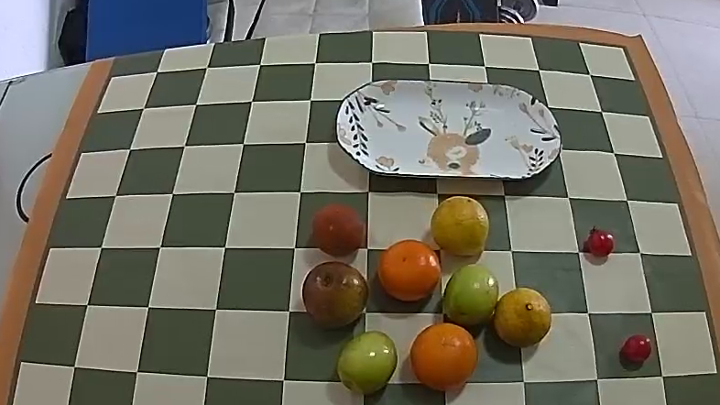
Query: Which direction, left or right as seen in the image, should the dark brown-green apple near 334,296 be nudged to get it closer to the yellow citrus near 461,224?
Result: right
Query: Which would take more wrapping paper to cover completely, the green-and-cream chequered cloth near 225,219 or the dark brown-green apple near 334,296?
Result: the green-and-cream chequered cloth
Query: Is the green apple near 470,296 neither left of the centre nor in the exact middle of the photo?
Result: yes
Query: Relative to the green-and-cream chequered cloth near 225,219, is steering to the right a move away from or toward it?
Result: away from
